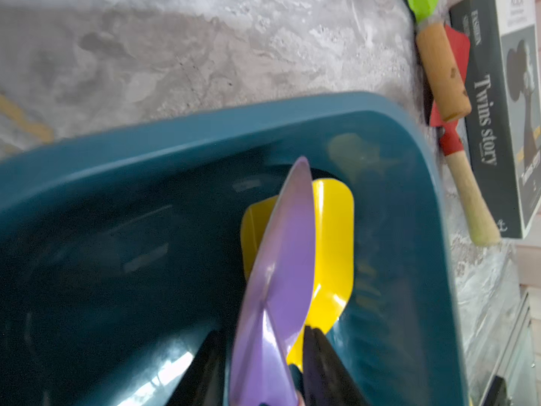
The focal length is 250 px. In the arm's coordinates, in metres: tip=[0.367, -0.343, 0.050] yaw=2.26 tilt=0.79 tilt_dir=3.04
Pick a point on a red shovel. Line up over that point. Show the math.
Red shovel: pixel (451, 141)
Spot straight below the gripper: (226, 311)
Error right in the picture ~ 0.249 m
Error up in the picture ~ 0.109 m
Picture right, in the arm's axes = (cos(yaw), sin(yaw)) = (cos(2.26), sin(2.26)) = (-0.636, 0.772)
Picture up, in the arm's axes = (-sin(yaw), cos(yaw)) = (-0.772, -0.636)
Move = error right * picture right + error up * picture up = 0.249 * (-0.636, 0.772) + 0.109 * (-0.772, -0.636) = (-0.243, 0.123) m
Goal = tip + move = (0.367, -0.343) + (-0.243, 0.123) = (0.124, -0.220) m
Distance to move = sqrt((-0.243)**2 + 0.123**2) = 0.272 m
Lined up before the move (within 0.02 m)? 0.272 >= 0.02, so no
